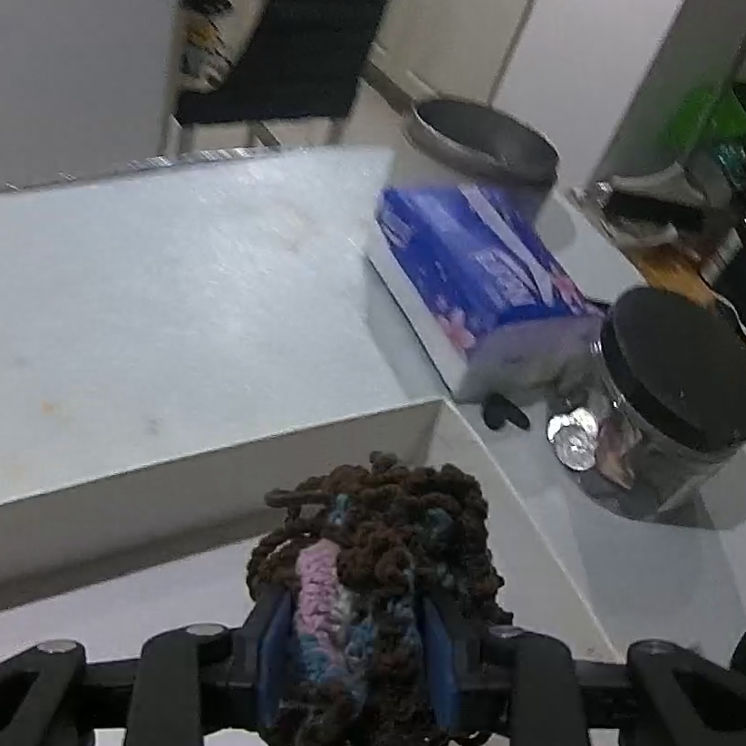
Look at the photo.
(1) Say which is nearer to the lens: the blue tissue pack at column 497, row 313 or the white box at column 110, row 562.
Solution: the white box
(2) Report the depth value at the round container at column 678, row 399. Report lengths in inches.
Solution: 11.1 inches
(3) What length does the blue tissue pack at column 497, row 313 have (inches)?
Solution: 5.4 inches
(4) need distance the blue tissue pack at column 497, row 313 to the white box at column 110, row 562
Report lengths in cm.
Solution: 20.7 centimetres
